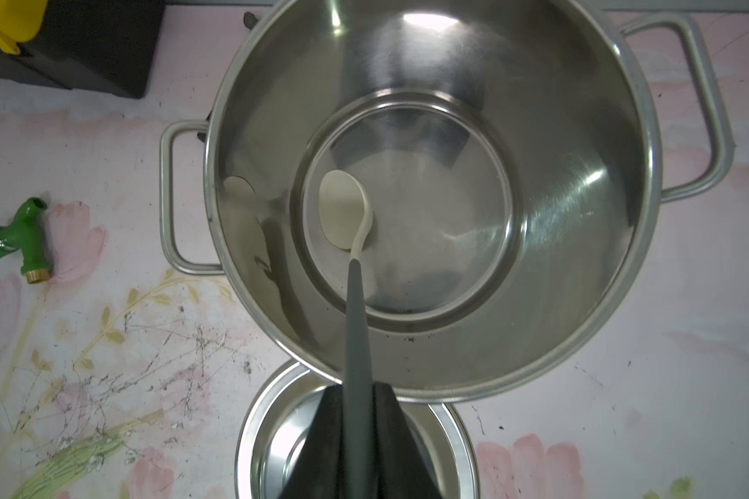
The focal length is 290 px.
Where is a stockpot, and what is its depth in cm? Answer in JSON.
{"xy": [571, 206], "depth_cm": 22.1}
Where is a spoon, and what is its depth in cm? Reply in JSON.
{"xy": [355, 295], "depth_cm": 13.5}
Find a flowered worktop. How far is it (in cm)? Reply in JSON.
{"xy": [124, 340], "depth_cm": 36.9}
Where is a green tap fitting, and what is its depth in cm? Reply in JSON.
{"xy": [17, 237], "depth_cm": 37.6}
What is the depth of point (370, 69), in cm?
28.9
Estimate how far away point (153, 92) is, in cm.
39.9
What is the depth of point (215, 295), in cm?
35.9
